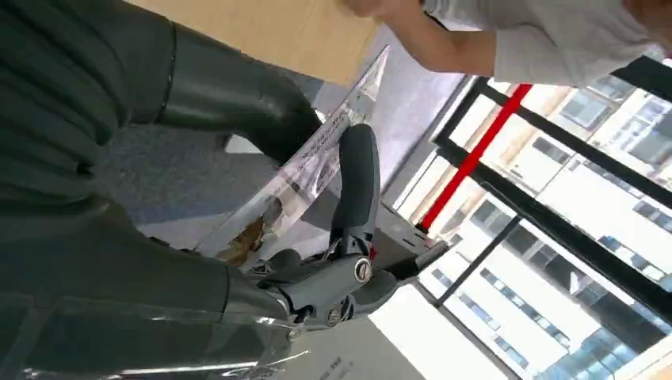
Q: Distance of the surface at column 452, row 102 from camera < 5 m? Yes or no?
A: Yes.
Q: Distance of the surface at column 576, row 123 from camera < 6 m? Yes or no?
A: Yes.
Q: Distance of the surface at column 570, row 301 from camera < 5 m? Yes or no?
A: Yes.
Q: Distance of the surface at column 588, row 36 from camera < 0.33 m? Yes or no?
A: No.
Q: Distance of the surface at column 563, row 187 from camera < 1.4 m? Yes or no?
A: No.
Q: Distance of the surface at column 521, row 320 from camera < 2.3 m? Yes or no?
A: No.
